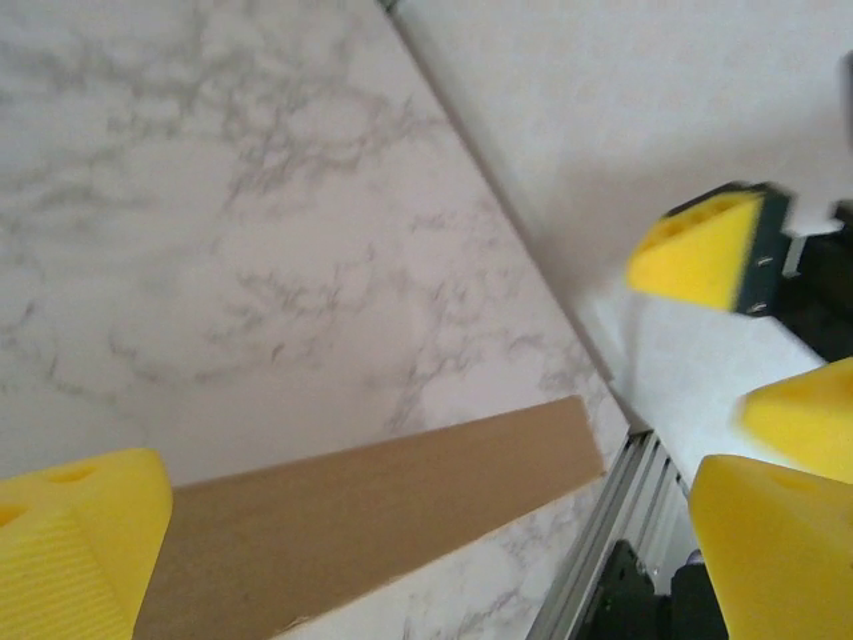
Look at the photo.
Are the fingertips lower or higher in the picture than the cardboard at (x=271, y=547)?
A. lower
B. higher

B.

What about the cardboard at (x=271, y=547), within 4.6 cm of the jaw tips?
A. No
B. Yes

A.

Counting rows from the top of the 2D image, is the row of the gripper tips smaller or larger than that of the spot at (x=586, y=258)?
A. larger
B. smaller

A.

